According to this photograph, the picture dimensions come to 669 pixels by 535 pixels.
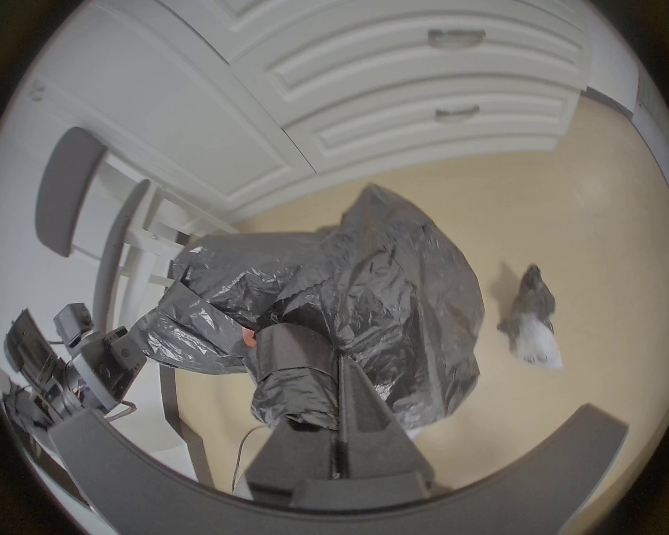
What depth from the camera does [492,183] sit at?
35.7 cm

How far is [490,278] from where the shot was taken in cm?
31.9

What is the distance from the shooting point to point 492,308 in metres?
0.303

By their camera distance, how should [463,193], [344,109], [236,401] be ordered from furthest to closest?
[236,401] > [463,193] > [344,109]

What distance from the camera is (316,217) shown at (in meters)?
0.563

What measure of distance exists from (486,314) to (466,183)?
1.110 feet

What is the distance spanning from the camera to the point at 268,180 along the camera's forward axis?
51.8cm

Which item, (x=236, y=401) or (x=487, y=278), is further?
(x=236, y=401)

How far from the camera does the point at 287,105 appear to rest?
288mm

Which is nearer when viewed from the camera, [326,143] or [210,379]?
[326,143]

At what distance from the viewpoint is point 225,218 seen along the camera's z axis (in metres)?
0.713

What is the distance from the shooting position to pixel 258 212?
2.278 feet

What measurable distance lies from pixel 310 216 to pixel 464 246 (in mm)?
448

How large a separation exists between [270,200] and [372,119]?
0.445 metres

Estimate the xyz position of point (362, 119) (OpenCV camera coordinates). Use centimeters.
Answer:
(6.5, -33.3, 33.4)

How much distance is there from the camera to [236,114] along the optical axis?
29.5 centimetres

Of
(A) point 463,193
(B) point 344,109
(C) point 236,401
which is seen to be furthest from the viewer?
(C) point 236,401

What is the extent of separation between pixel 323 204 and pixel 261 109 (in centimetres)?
32.6

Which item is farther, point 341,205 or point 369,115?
point 341,205

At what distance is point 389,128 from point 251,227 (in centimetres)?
60.6

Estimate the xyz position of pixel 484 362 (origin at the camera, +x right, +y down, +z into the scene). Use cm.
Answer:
(31.5, 19.7, 28.1)

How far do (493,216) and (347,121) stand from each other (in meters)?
0.414

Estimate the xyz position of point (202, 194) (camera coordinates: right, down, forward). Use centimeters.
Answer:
(-47.1, -26.3, 53.1)
